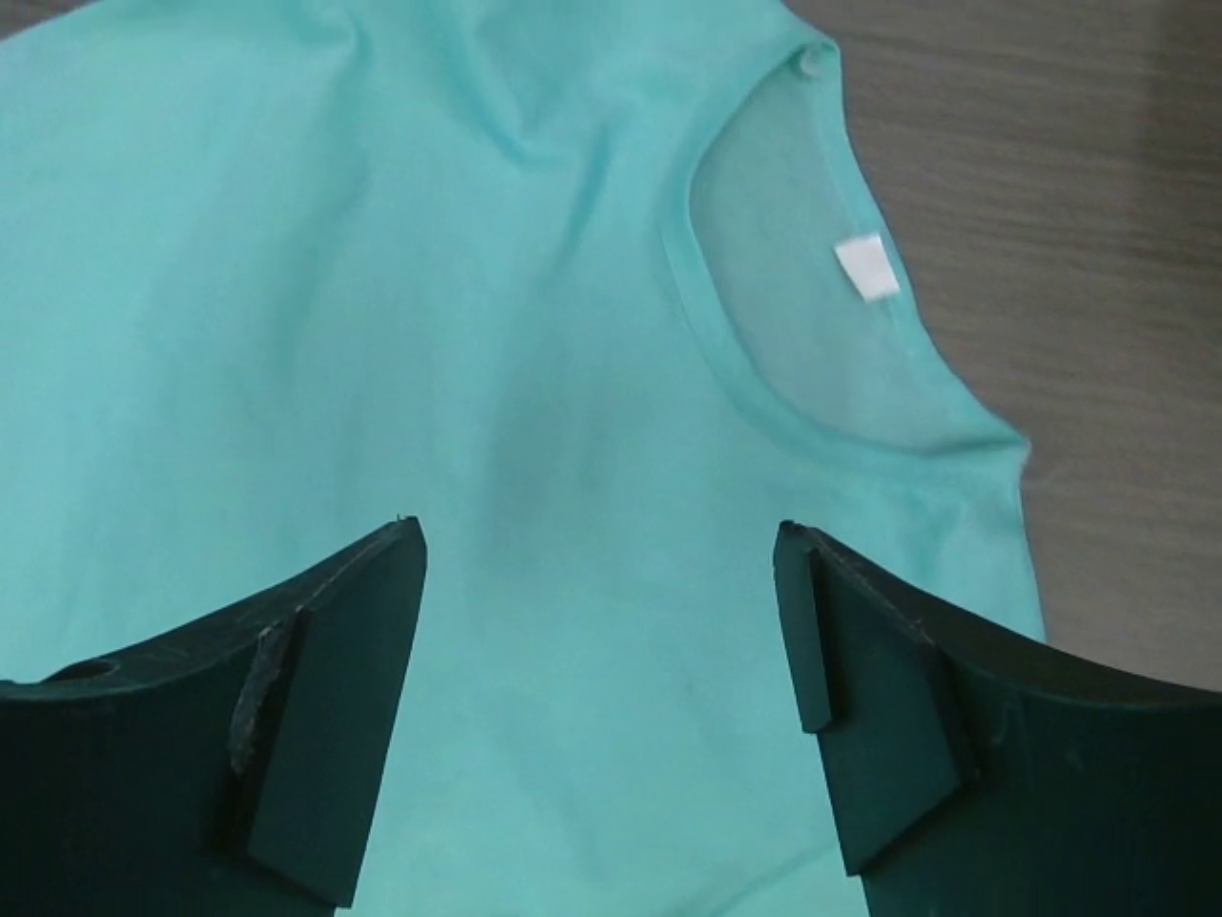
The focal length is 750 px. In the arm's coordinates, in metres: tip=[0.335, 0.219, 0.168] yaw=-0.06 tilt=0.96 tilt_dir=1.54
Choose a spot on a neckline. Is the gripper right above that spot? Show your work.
Neckline: at (825, 444)
Going straight down, the gripper lands at: (619, 536)
Offset right in the picture: about 0.080 m
Offset up in the picture: about 0.036 m
Picture right, in the arm's axes = (cos(yaw), sin(yaw)) = (cos(-0.06), sin(-0.06)) = (0.998, -0.060)
Picture up, in the arm's axes = (-sin(yaw), cos(yaw)) = (0.060, 0.998)
Move = offset right * picture right + offset up * picture up = 0.080 * (0.998, -0.060) + 0.036 * (0.060, 0.998) = (0.082, 0.031) m
New position = tip + move = (0.335, 0.219) + (0.082, 0.031) = (0.417, 0.250) m
Length of the move = sqrt(0.082^2 + 0.031^2) = 0.088 m
Lined up (within 0.02 m)? 0.088 >= 0.02, so no
